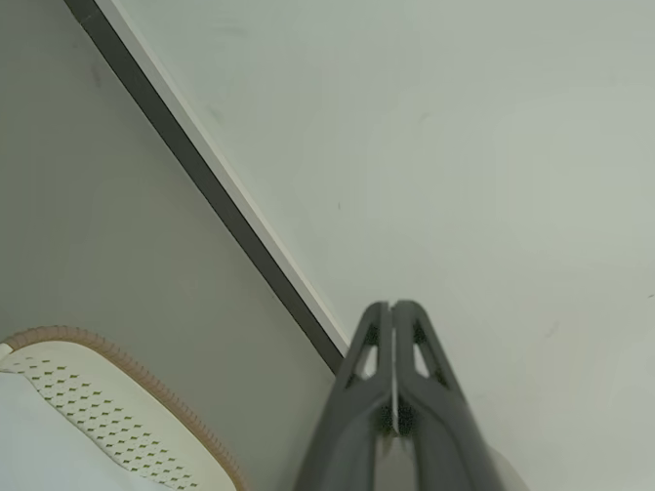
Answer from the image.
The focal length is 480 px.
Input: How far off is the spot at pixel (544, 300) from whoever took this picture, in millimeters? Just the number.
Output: 760
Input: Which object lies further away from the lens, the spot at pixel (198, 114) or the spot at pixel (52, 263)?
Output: spot at pixel (198, 114)
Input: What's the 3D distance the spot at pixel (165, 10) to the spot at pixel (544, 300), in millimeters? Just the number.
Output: 708
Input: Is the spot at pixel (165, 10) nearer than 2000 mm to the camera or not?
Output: yep
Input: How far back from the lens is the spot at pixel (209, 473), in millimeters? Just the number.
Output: 473
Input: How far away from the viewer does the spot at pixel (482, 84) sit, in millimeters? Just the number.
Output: 617
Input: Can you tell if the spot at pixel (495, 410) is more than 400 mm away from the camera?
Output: yep
